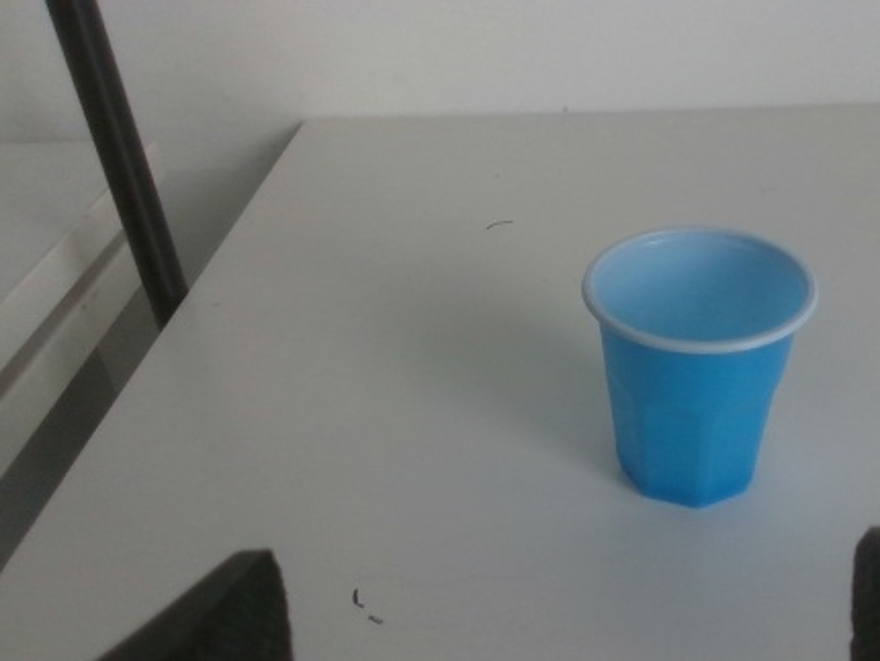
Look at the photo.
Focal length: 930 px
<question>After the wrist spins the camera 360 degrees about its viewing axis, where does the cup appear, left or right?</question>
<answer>right</answer>
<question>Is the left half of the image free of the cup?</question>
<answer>yes</answer>
